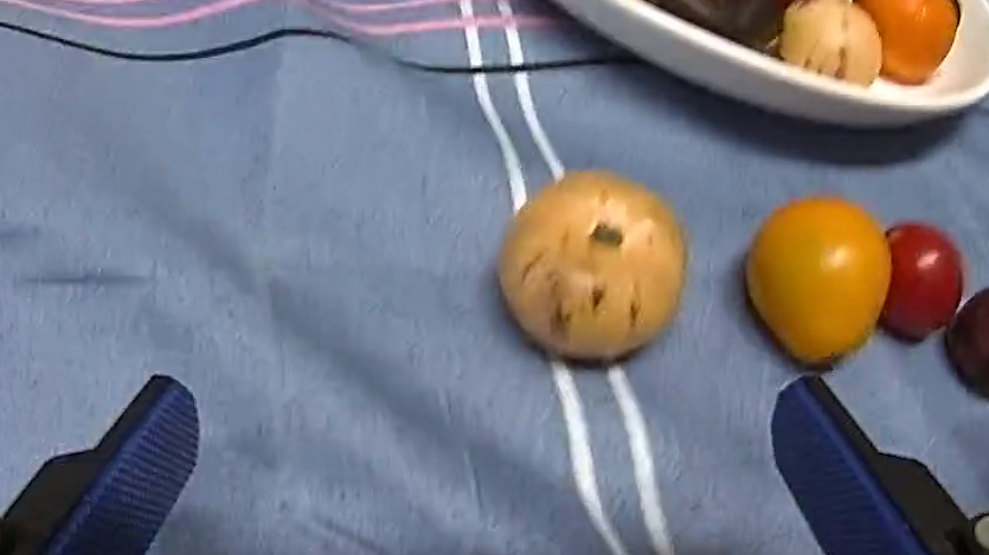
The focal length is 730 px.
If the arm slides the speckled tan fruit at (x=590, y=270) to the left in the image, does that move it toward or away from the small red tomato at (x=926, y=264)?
Away from
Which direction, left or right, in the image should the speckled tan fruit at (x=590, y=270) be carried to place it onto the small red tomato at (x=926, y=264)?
Right
